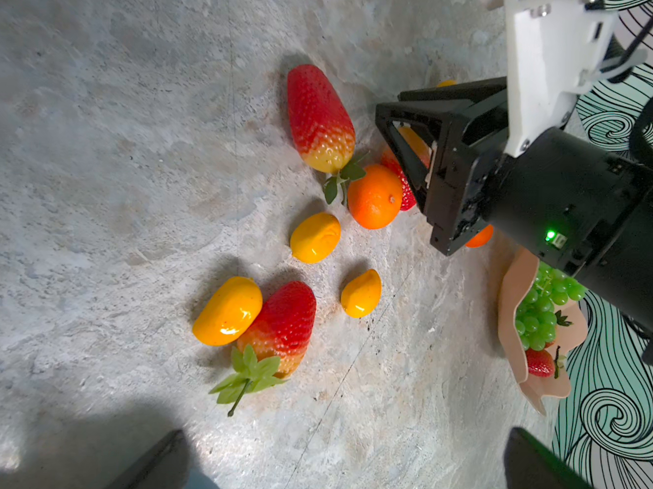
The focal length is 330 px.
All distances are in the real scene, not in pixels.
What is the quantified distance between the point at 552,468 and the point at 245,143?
19.0 cm

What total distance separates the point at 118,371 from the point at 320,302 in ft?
0.40

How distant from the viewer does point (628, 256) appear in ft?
0.43

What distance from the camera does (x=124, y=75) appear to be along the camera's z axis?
0.527ft

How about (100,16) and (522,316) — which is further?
(522,316)

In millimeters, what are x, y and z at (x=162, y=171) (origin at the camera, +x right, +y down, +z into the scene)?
(-81, -34, 173)

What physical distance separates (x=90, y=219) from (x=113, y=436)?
0.10 meters

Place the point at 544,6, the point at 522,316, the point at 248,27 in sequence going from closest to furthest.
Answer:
the point at 544,6 < the point at 248,27 < the point at 522,316

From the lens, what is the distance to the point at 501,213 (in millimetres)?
170

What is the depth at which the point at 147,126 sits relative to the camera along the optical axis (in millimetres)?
168

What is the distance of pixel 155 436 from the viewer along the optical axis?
0.18 meters

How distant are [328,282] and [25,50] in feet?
0.61

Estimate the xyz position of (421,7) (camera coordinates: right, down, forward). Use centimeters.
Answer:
(8.2, -19.0, 28.4)

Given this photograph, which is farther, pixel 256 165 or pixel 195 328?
pixel 256 165

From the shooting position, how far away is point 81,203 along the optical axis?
15.4 cm

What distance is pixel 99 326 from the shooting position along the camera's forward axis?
0.529 feet

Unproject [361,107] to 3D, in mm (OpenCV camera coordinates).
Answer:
(27, -96, 250)

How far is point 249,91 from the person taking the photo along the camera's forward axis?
0.20m

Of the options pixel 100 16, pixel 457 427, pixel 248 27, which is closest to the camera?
pixel 100 16

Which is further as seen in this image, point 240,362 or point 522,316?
point 522,316

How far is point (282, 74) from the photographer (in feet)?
0.69

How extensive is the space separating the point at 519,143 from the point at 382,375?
20.9cm
